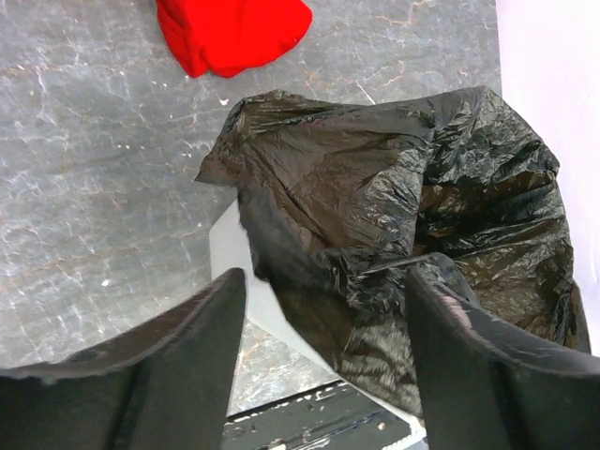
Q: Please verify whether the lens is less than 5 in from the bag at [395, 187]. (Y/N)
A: N
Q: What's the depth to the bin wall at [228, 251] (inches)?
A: approx. 17.9 in
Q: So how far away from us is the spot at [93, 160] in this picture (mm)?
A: approx. 389 mm
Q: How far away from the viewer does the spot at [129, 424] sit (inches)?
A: approx. 2.6 in
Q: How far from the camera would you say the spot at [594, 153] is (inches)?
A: approx. 27.1 in
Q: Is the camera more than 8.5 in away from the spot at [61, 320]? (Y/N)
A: Y
